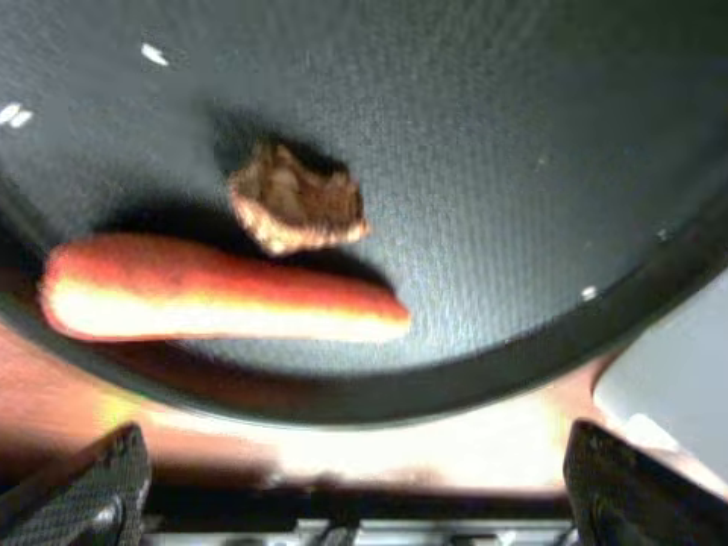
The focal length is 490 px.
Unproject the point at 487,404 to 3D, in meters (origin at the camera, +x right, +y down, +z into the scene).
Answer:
(0.062, 0.066, 0.246)

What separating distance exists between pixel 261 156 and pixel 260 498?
202 millimetres

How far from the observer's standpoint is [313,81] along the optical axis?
5.87 inches

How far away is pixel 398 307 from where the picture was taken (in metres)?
0.20

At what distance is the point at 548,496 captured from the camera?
0.39 metres

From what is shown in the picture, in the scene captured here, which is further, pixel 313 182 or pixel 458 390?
pixel 458 390

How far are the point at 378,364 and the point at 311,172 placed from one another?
105 millimetres

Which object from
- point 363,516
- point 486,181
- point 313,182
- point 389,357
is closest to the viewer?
point 313,182

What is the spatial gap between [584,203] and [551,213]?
16mm

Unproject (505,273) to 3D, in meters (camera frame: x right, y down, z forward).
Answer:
(0.064, 0.000, 0.223)

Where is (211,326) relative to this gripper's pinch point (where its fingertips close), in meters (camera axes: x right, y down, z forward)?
(-0.047, -0.017, 0.061)

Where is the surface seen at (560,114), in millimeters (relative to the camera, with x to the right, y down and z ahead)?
(73, -59, 183)

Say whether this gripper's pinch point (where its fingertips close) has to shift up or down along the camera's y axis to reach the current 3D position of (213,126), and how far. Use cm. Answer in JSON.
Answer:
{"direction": "up", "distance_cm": 7.8}

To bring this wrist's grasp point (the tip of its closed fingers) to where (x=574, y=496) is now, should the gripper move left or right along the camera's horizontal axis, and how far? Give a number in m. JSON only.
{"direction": "right", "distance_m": 0.041}

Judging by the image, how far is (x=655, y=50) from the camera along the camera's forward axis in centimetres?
18.0

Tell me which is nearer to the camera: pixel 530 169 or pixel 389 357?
pixel 530 169

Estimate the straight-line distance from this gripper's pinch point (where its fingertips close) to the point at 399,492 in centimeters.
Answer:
24.8

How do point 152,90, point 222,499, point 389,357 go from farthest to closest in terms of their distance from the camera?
1. point 222,499
2. point 389,357
3. point 152,90

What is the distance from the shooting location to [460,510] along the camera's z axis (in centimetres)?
34.7

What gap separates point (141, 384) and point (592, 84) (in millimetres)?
197

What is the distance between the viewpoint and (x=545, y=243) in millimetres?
220

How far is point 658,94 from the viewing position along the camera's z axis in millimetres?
191

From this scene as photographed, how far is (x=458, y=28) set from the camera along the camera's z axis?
153 millimetres

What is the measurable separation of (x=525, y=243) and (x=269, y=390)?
129 mm

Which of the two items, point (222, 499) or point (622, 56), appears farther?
point (222, 499)

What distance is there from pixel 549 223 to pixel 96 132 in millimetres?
174

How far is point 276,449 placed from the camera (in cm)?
25.2
